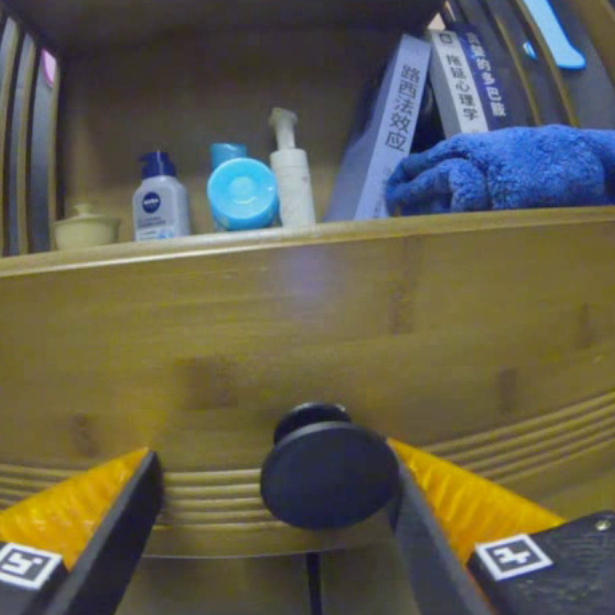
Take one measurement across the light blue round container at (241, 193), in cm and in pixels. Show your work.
True size: about 3.1 cm
Opposite edges: (208, 197), (279, 191)
Size in the image = sqrt((279 - 208)^2 + (197 - 191)^2) = 71 px
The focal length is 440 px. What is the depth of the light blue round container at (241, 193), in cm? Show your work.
Distance from the camera = focal length * true size / size in the image = 440 * 3.1 / 71 = 19.2 cm
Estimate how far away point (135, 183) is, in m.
0.531
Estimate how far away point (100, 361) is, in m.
0.167
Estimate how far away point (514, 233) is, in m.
0.171
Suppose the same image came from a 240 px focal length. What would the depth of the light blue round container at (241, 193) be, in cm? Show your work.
Distance from the camera = focal length * true size / size in the image = 240 * 3.1 / 71 = 10.5 cm
